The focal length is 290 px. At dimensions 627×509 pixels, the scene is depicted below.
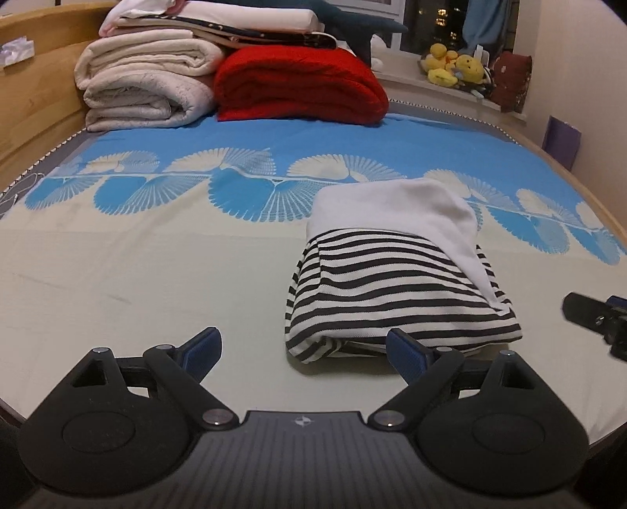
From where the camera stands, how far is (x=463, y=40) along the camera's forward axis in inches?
55.39

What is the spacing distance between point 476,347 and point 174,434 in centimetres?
30.4

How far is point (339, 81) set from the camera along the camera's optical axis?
0.77 metres

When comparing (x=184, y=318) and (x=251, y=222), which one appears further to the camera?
(x=251, y=222)

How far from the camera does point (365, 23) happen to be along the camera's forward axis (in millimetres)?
772

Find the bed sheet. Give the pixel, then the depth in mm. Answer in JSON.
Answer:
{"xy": [157, 255], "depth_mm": 394}

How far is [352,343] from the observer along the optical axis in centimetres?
25.9

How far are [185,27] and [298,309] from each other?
104.0 cm

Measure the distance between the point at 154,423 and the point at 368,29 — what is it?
3.851 feet

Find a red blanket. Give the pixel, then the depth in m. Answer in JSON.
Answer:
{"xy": [302, 84], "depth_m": 0.787}

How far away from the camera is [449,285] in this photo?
277 millimetres

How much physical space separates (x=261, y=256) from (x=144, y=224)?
0.751 ft

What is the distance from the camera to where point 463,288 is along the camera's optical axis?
281 mm

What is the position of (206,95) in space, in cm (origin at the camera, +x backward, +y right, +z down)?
(-82.1, -34.1, -55.6)

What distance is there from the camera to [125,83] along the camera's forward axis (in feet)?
2.36

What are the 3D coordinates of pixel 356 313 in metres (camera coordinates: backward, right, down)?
(-0.259, 0.043, 0.047)

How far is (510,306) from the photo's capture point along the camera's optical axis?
11.75 inches

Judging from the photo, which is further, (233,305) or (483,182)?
(483,182)

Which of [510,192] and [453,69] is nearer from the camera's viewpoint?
[510,192]
